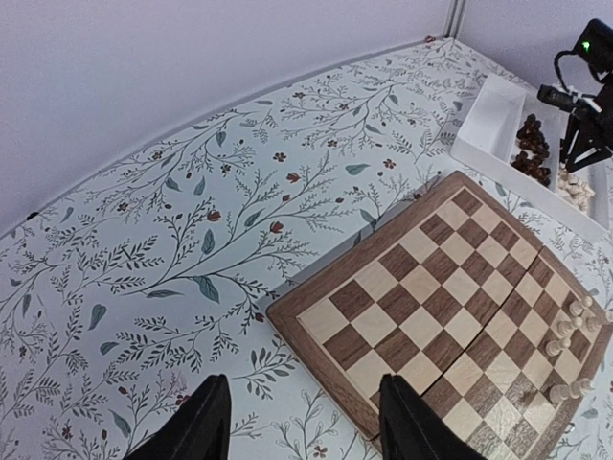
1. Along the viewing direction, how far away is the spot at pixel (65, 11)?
The camera is 24.9cm from the spot at pixel (65, 11).
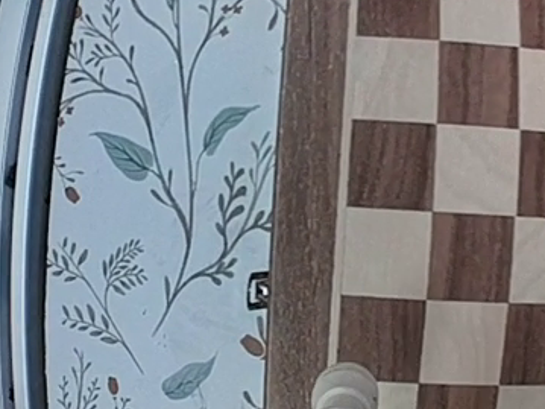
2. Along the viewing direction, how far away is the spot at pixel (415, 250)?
The camera is 17.2cm from the spot at pixel (415, 250).
